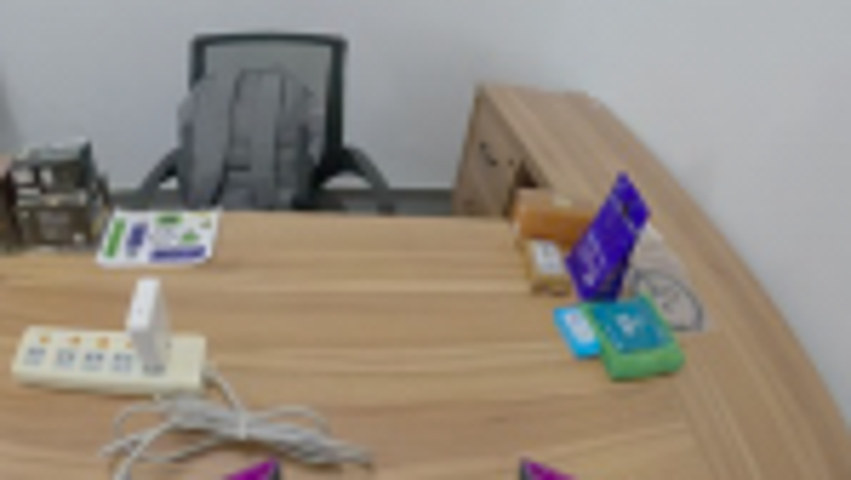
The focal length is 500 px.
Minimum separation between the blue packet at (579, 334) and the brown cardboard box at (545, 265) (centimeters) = 5.2
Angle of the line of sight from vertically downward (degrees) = 53
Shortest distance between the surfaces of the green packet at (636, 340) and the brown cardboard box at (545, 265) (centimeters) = 5.3
